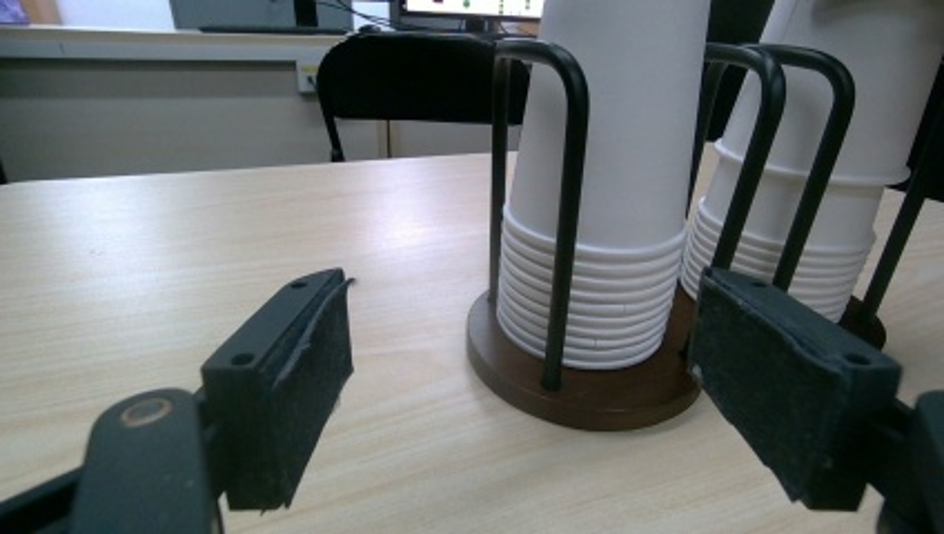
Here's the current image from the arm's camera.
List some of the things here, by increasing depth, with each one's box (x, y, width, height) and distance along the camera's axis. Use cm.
white paper cup: [510, 0, 200, 249], 15.1 cm
white paper cup: [721, 0, 223, 187], 17.5 cm
black chair: [316, 31, 214, 131], 94.2 cm
wall power outlet: [296, 60, 22, 33], 138.5 cm

